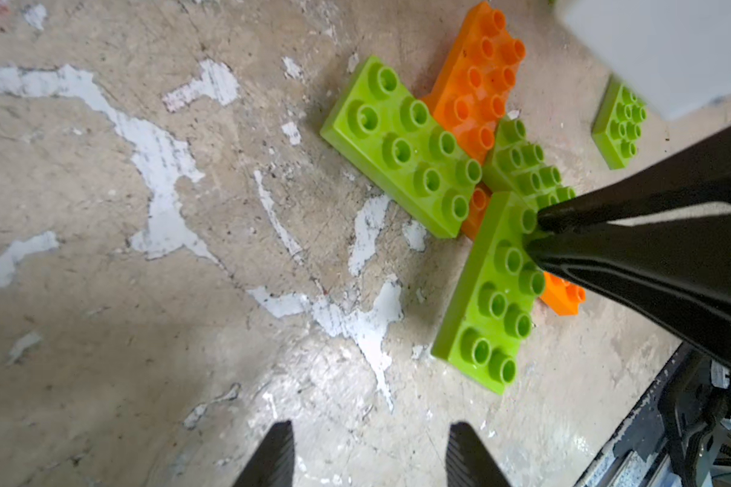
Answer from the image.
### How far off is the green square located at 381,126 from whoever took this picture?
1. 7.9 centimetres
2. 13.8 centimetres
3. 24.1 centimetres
2

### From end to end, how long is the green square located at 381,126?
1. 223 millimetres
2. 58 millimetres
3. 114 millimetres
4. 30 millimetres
2

